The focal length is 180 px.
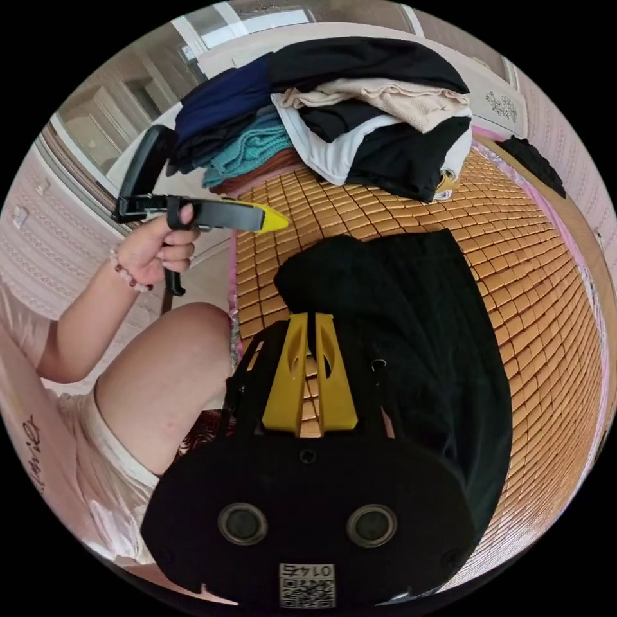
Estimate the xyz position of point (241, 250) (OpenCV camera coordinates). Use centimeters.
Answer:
(-11.3, -10.6, 27.9)

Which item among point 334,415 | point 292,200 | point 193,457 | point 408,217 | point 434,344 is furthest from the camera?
point 292,200

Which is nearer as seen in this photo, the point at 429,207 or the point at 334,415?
the point at 334,415

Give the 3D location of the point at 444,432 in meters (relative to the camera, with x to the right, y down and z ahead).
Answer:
(0.138, 0.121, 0.130)

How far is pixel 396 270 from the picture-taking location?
0.676 ft

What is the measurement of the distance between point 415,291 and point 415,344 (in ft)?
0.211

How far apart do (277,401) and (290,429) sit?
1.3cm

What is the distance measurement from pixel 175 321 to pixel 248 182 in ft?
1.158

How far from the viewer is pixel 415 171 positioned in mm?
195

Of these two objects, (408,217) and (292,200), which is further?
(292,200)

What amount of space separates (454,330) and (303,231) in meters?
0.250

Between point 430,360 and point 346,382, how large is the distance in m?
0.143

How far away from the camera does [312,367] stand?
19.3cm

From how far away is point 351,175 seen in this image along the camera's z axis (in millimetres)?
265

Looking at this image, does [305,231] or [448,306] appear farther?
[305,231]

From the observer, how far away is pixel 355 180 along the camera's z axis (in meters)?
0.271

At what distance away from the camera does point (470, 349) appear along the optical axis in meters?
0.155

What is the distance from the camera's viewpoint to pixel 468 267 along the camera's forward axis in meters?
0.185

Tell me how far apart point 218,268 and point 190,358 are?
116.4 cm

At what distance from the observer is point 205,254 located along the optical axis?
118.7cm

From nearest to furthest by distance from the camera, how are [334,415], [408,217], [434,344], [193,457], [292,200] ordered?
1. [193,457]
2. [334,415]
3. [434,344]
4. [408,217]
5. [292,200]

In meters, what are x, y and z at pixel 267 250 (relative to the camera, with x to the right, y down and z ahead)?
(-0.065, -0.096, 0.264)

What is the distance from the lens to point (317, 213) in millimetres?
275
